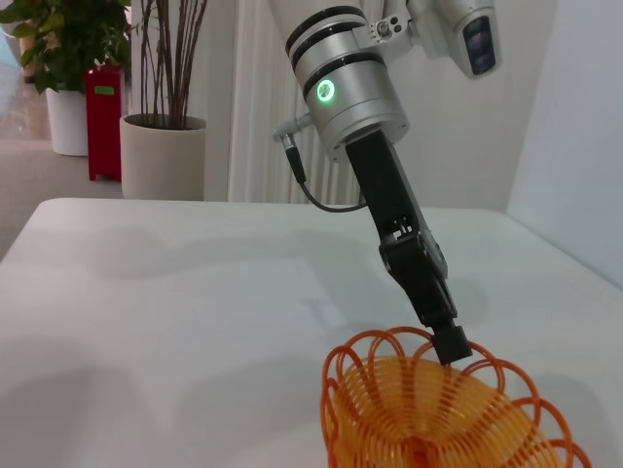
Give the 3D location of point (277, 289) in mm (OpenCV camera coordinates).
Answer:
(-36, 49, 532)

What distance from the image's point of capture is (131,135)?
2.45 m

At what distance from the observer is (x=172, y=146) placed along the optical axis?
2.47m

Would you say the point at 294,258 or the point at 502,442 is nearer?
the point at 502,442

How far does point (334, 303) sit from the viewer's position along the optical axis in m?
0.51

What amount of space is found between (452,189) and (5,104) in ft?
12.41

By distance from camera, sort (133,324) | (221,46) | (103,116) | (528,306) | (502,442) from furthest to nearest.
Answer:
(103,116), (221,46), (528,306), (133,324), (502,442)

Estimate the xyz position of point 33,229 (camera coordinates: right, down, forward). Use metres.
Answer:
(-0.291, -0.006, 0.609)

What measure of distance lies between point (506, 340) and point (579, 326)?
0.277 feet

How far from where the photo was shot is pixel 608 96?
0.65 m

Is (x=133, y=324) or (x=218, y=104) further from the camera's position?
(x=218, y=104)

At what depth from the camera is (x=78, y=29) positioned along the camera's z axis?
342.7cm

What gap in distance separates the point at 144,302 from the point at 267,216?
0.843 feet

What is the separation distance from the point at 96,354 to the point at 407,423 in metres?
0.22

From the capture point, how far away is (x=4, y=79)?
13.904 feet

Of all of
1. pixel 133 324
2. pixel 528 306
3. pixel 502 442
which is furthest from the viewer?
pixel 528 306

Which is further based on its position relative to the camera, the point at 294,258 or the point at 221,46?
the point at 221,46

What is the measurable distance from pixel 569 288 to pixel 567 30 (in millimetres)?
326

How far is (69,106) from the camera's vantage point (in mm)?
3490

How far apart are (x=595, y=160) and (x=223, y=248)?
1.385 feet

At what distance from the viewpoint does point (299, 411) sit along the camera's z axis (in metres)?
0.37

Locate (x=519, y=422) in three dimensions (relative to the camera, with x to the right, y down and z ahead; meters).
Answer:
(0.110, 0.102, 0.324)

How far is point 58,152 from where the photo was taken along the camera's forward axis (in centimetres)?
360.8
